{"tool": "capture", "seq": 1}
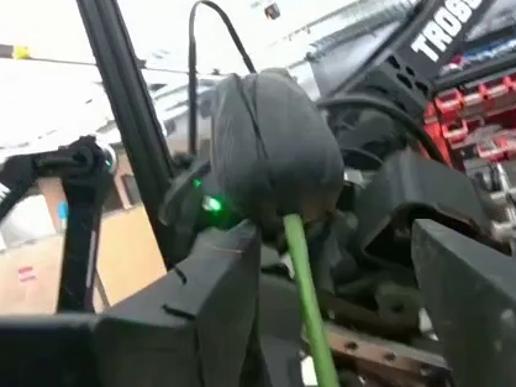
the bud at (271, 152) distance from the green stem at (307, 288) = 36 mm
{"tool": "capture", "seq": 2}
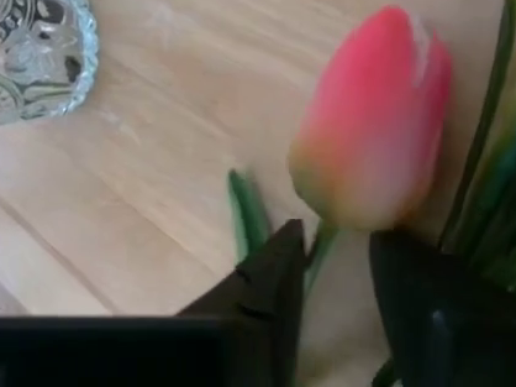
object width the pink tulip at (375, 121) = 28 mm
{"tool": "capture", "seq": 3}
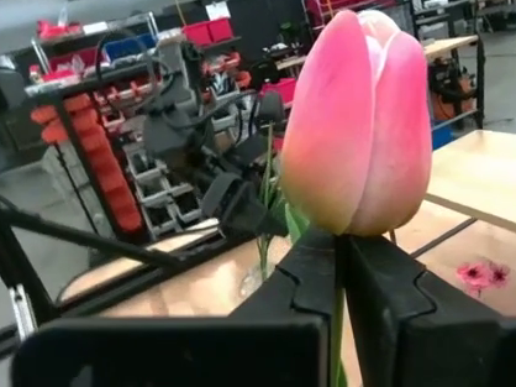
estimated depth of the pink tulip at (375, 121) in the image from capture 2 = 76 mm
